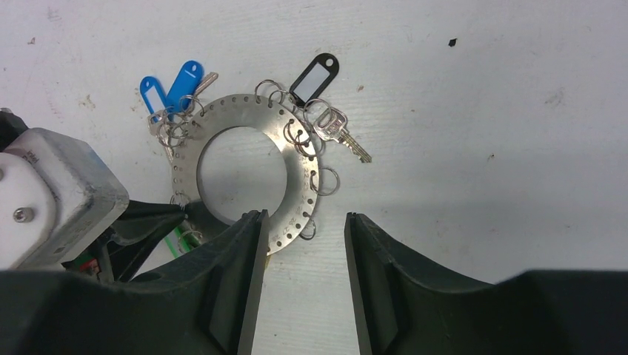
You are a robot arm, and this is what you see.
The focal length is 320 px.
Would a gripper nudging the blue-tagged key near x=188, y=79 straight to the image's vertical midline push it left or right?
(A) right (B) left
(A)
Would a left-to-right scan of this photo reach the silver key near x=330, y=123 before the blue-tagged key near x=188, y=79?
(A) yes (B) no
(B)
